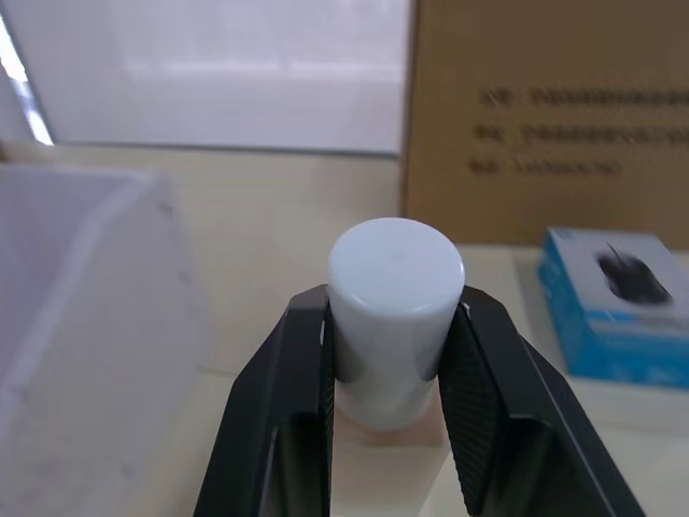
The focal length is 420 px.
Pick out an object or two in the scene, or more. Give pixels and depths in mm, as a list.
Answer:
- bottle [395, 313]: 69 mm

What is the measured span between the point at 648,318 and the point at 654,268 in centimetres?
5.8

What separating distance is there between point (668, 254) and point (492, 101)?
0.573 feet

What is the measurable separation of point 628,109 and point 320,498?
374mm

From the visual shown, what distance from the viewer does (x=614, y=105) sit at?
32.2cm

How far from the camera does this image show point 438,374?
0.290ft

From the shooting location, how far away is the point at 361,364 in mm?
80

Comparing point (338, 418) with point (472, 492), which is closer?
point (472, 492)

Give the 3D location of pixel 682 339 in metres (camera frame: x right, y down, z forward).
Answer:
(0.204, 0.052, 0.249)

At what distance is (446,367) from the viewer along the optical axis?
0.083m

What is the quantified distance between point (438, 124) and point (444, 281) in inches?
11.65

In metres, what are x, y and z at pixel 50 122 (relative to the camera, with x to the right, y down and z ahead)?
(-0.528, -0.236, 0.756)

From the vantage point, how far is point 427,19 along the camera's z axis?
0.989 feet

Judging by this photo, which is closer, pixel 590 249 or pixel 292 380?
pixel 292 380

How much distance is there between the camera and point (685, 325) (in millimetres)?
254

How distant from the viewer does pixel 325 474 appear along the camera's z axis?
0.064m

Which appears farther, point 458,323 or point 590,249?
point 590,249

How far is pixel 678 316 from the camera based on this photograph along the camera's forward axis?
26.0 cm
